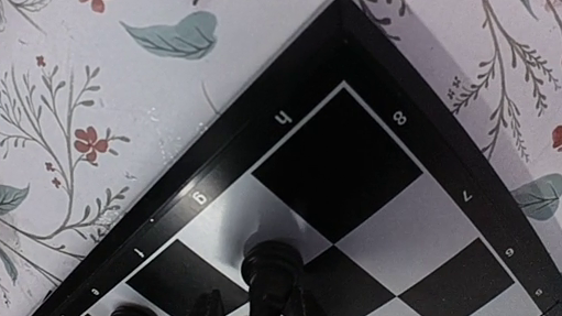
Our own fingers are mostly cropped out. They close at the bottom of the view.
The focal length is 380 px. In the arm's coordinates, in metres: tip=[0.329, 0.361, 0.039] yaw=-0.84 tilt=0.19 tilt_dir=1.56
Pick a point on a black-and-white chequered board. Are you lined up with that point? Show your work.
Black-and-white chequered board: pixel (431, 275)
Spot straight below the gripper: (253, 307)
Gap right in the image ~ 0.052 m
Gap up in the image ~ 0.000 m
Image right, in the arm's axes = (cos(yaw), sin(yaw)) = (cos(-0.84), sin(-0.84)) = (0.667, -0.745)
Image up, in the arm's axes = (-sin(yaw), cos(yaw)) = (0.745, 0.667)
Move = gap right * image right + gap up * image up = 0.052 * (0.667, -0.745) + 0.000 * (0.745, 0.667) = (0.035, -0.039) m
Goal = tip + move = (0.329, 0.361) + (0.035, -0.039) = (0.364, 0.322) m
Length of the move = sqrt(0.035**2 + (-0.039)**2) = 0.052 m
Lined up (within 0.02 m)? 0.052 >= 0.02, so no
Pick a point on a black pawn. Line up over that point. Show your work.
Black pawn: pixel (273, 265)
Spot straight below the gripper: (253, 307)
Gap right in the image ~ 0.004 m
Gap up in the image ~ 0.011 m
Image right, in the arm's axes = (cos(yaw), sin(yaw)) = (cos(-0.84), sin(-0.84)) = (0.667, -0.745)
Image up, in the arm's axes = (-sin(yaw), cos(yaw)) = (0.745, 0.667)
Move = gap right * image right + gap up * image up = 0.004 * (0.667, -0.745) + 0.011 * (0.745, 0.667) = (0.011, 0.004) m
Goal = tip + move = (0.329, 0.361) + (0.011, 0.004) = (0.340, 0.365) m
Length of the move = sqrt(0.011**2 + 0.004**2) = 0.012 m
Lined up to begin with (within 0.02 m)? 0.012 < 0.02, so yes
